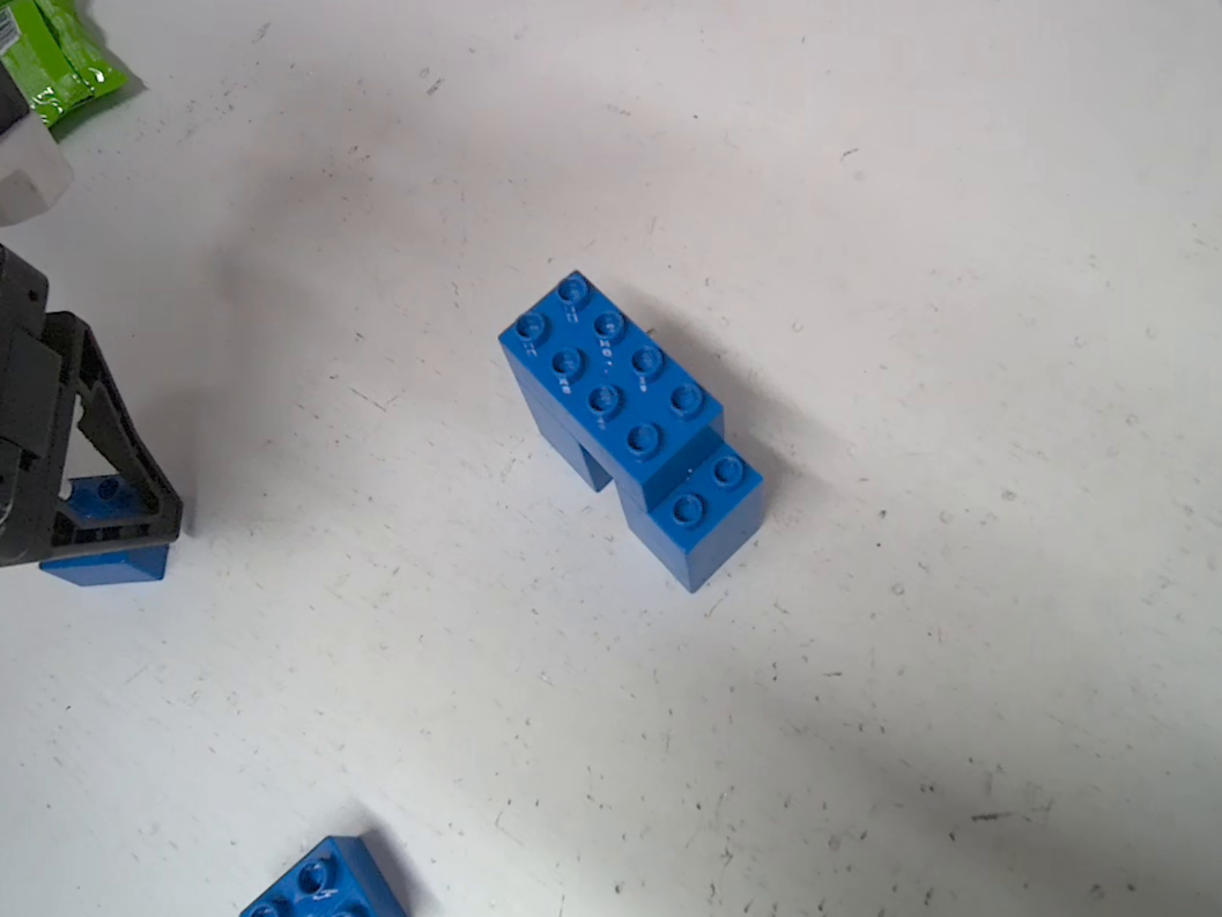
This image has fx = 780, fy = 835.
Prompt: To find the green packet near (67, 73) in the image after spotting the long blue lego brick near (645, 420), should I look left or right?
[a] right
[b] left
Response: b

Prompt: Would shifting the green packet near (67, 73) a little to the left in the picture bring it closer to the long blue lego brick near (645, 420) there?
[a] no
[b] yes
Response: a

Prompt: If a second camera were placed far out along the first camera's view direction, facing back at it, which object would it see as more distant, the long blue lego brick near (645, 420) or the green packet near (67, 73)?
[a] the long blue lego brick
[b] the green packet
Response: a

